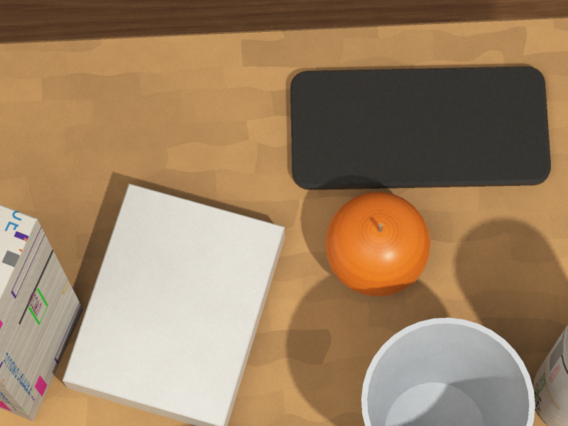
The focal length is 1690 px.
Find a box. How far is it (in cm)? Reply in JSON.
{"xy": [175, 308], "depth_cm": 96.7}
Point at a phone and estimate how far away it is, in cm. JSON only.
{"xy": [419, 128], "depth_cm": 101.6}
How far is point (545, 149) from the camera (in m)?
1.01
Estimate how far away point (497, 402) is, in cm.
93.6
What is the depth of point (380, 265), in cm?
94.7
